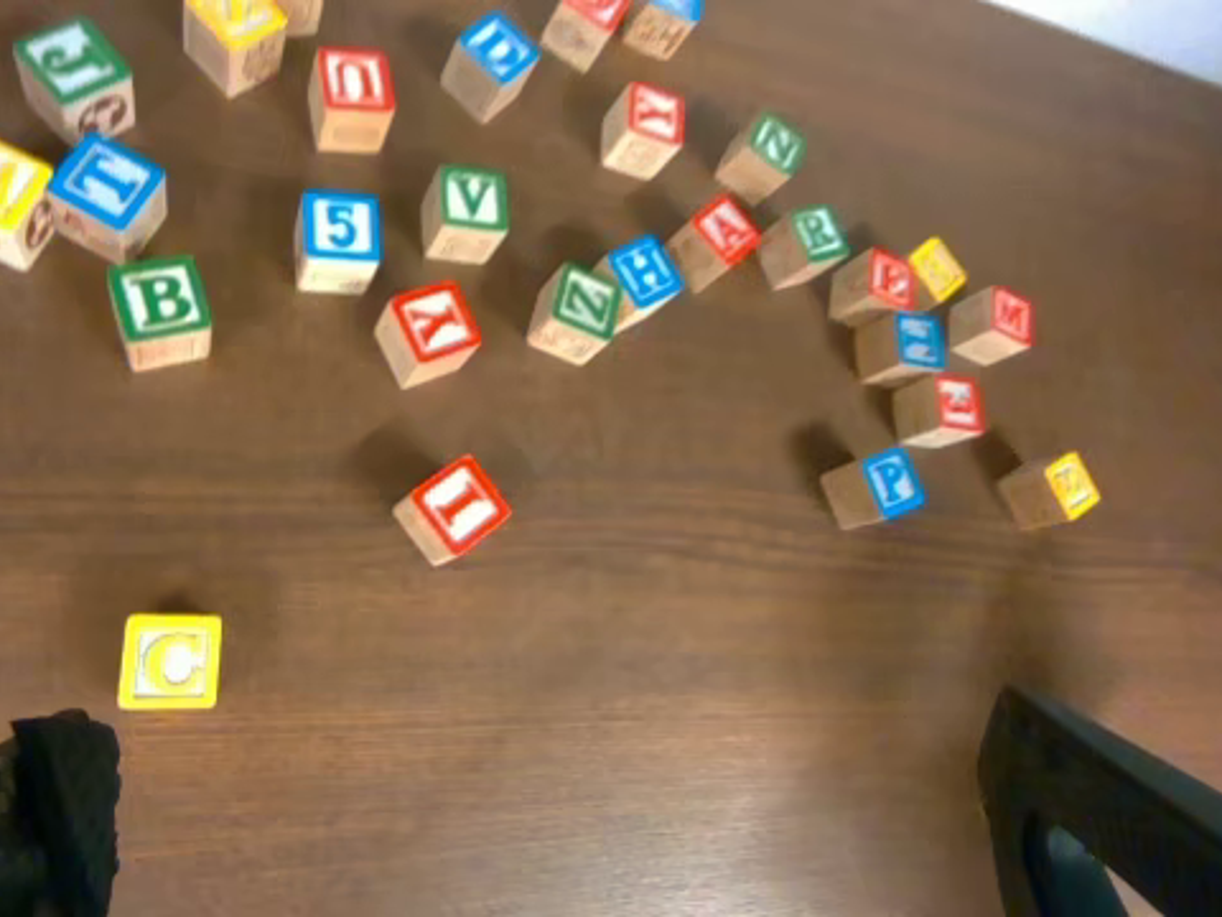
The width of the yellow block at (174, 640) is three centimetres.
